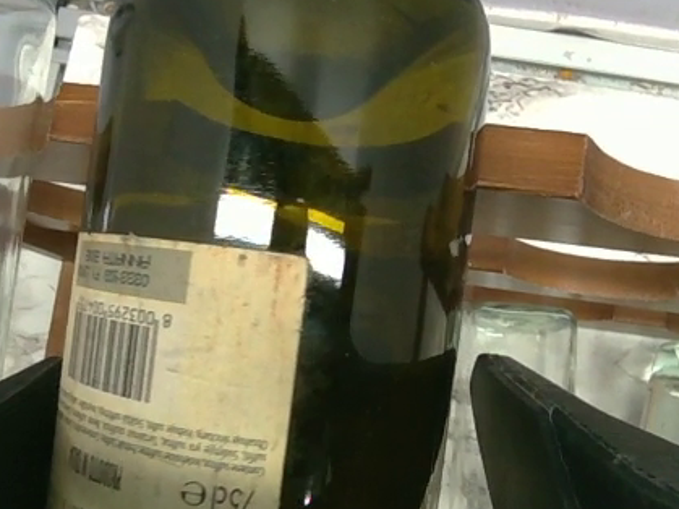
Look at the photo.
I'm checking: pixel 70,111 further than 3 in from the camera?

yes

Give the 3D distance separating pixel 584,18 and pixel 522,136. Tell me briefly.

Straight line: 12.7 in.

Tell me which of pixel 146,350 and pixel 584,18 sits nearer to the lens. Tell me briefly.

It looks like pixel 146,350 is nearer.

Tell me if pixel 522,136 is nearer to the camera than 3.4 in.

no

I'd like the distance from the camera to pixel 435,98. Tell me briefly.

Somewhere near 4.6 in.

I'd like the distance from the camera to pixel 336,436. Tell me briefly.

It's 4.2 in away.

How far back from the lens is pixel 226,167? Tell me briefly.

4.2 in from the camera.

